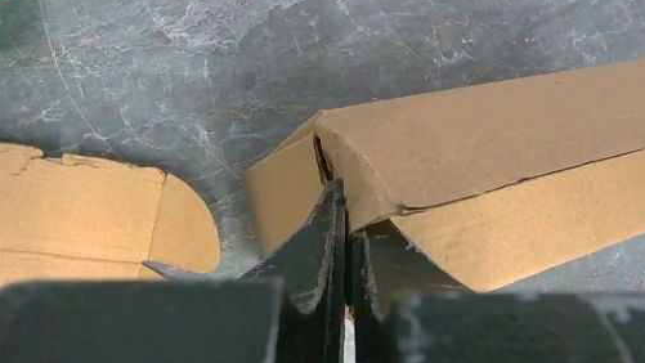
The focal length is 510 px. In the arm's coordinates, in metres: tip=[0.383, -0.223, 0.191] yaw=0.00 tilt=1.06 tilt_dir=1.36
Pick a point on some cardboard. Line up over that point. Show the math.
Cardboard: at (510, 179)
Where the gripper would land: (348, 195)
Error right in the image ≈ 0.031 m
Error up in the image ≈ 0.004 m
Image right, in the arm's axes = (cos(yaw), sin(yaw)) = (cos(0.00), sin(0.00)) = (1.000, 0.000)
Image up, in the arm's axes = (-sin(yaw), cos(yaw)) = (0.000, 1.000)
Move = error right × image right + error up × image up = 0.031 × (1.000, 0.000) + 0.004 × (0.000, 1.000) = (0.031, 0.004) m
Target = tip + move = (0.383, -0.223) + (0.031, 0.004) = (0.414, -0.219) m
Length of the move = √(0.031² + 0.004²) = 0.031 m
Lined up before moving (within 0.02 m)? 0.031 ≥ 0.02, so no
